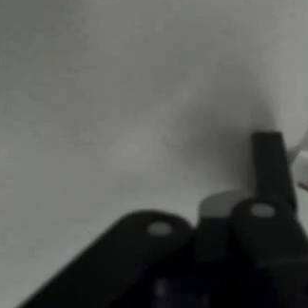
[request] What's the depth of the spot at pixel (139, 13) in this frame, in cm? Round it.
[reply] 17 cm.
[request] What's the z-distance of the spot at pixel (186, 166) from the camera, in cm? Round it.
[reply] 17 cm.
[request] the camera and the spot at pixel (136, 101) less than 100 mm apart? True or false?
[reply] False.
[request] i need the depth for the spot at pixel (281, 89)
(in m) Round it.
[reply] 0.17 m.
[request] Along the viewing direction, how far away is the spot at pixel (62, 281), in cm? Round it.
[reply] 11 cm.
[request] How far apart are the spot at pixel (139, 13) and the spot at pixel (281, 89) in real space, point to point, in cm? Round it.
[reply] 4 cm.
